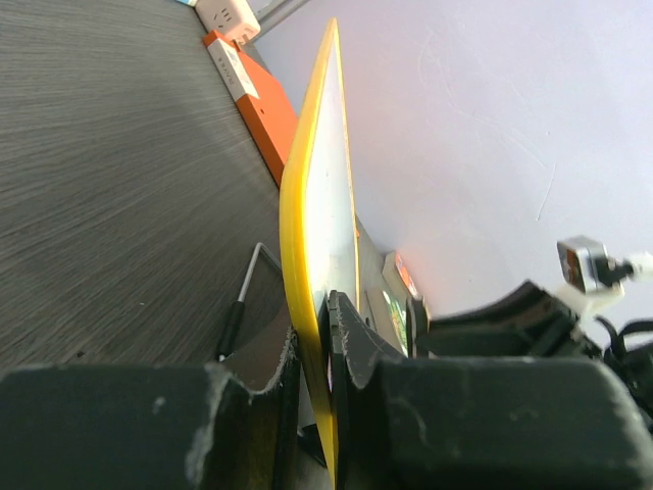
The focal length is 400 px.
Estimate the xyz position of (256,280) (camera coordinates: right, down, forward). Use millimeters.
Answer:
(-64, 30, 364)

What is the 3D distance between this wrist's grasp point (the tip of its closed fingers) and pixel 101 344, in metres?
0.128

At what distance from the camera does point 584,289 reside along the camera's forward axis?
32.7cm

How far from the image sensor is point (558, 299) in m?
0.349

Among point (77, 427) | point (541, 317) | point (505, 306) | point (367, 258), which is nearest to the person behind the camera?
point (77, 427)

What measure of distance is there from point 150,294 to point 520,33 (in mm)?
718

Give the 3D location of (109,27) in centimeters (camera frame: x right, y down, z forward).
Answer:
(-18.7, -18.9, 34.0)

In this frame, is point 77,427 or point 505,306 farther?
point 505,306

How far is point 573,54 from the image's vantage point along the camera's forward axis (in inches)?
26.17

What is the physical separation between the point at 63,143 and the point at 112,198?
0.136ft

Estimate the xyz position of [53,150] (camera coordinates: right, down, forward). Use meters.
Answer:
(-0.160, -0.056, 0.231)

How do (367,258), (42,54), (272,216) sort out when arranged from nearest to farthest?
(42,54) → (272,216) → (367,258)

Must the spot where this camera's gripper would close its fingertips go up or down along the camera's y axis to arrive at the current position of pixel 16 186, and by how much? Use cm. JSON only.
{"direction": "up", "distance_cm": 4.9}

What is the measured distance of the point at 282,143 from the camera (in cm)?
53.7

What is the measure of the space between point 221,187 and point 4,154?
192mm

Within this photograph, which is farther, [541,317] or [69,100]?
[541,317]

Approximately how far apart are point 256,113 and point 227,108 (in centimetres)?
3.8

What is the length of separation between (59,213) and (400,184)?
660 mm

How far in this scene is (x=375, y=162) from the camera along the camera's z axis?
0.791 meters

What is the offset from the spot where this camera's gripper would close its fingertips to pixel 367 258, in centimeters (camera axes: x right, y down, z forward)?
(7.6, 0.3, 57.4)

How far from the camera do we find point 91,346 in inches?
7.79

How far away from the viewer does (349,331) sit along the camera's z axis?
0.325ft

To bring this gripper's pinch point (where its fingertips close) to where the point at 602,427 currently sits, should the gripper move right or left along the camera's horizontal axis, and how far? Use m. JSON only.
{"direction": "right", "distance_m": 0.026}

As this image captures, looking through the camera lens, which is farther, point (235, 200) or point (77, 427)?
point (235, 200)

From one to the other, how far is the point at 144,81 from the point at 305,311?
1.075 ft

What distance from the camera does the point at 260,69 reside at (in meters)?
0.623

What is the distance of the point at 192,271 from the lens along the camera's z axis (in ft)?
0.955
